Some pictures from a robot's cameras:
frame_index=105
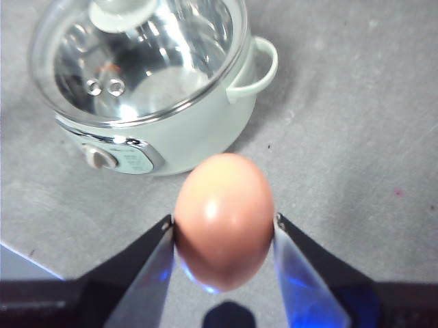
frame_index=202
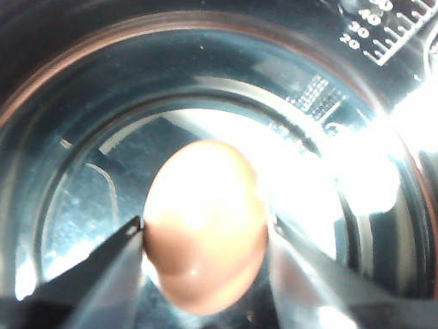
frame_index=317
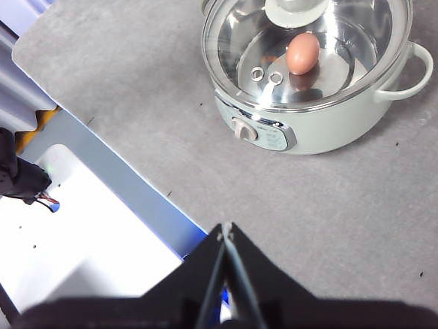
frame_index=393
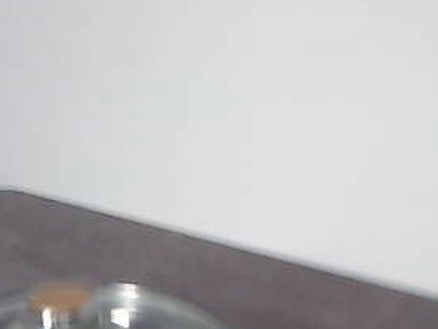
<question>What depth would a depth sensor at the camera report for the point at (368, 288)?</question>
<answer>~86.6 centimeters</answer>
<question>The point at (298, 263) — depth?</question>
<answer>~93.1 centimeters</answer>
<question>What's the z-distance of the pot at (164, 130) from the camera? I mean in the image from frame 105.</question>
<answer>~29.7 centimeters</answer>
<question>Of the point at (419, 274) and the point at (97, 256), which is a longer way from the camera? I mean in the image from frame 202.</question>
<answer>the point at (419, 274)</answer>
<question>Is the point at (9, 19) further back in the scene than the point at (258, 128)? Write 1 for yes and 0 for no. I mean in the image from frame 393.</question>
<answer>1</answer>
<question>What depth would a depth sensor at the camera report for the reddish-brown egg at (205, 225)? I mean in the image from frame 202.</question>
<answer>~12.0 centimeters</answer>
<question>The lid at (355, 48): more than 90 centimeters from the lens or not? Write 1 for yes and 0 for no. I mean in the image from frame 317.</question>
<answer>0</answer>
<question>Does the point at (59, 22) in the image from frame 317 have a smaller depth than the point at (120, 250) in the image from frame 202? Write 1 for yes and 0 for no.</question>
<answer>0</answer>
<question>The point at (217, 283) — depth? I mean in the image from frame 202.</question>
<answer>~12.2 centimeters</answer>
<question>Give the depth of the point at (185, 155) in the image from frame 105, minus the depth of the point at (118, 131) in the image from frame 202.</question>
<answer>15.5 centimeters</answer>
